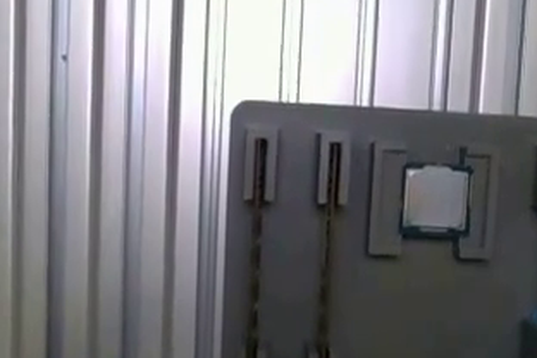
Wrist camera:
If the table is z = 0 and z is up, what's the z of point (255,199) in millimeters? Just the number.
22
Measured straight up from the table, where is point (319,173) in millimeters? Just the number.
22
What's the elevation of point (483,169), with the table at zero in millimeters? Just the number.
16
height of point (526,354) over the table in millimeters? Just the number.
17
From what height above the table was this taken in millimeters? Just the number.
355
